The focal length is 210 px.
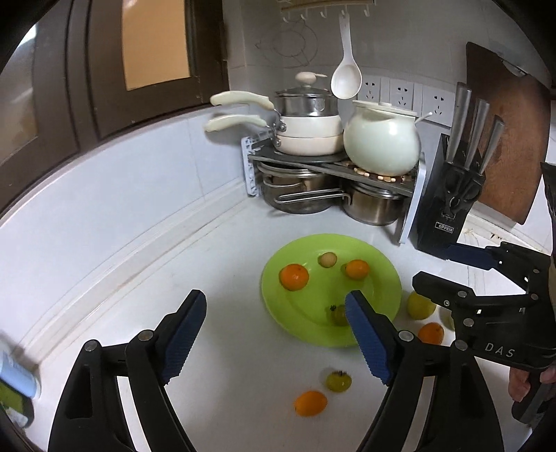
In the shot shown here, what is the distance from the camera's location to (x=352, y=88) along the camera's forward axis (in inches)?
13.37

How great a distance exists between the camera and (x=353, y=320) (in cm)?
9.9

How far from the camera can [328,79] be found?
1.227 ft

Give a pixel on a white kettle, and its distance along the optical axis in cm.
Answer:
[382, 138], 29.4 cm

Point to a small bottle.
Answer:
[17,375]

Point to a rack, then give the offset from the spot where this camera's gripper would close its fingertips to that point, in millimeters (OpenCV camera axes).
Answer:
[333,167], offset (113, -169, 262)

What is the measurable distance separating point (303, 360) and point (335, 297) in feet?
0.361

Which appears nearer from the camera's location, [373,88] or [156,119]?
[156,119]

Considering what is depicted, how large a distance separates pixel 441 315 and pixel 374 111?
0.349m

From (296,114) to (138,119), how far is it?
332mm

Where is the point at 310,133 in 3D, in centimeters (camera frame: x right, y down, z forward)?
(6.9, -20.8, 39.5)

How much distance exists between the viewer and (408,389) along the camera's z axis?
43mm

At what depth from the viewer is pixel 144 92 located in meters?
0.303

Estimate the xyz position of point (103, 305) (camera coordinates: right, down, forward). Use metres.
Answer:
(-0.335, 0.136, 0.300)

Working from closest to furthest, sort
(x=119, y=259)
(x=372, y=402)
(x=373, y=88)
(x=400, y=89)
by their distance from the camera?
1. (x=372, y=402)
2. (x=119, y=259)
3. (x=400, y=89)
4. (x=373, y=88)

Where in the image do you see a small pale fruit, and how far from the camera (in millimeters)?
(327, 260), 347 millimeters

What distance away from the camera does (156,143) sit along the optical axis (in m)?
0.329

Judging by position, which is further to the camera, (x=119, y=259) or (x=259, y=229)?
(x=259, y=229)

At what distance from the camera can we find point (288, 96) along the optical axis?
376mm

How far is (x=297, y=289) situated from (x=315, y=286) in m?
0.034

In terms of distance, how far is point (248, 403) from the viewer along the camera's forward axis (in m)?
0.196

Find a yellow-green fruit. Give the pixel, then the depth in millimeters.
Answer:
(419, 305), 240 millimeters

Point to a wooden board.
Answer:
[514, 138]
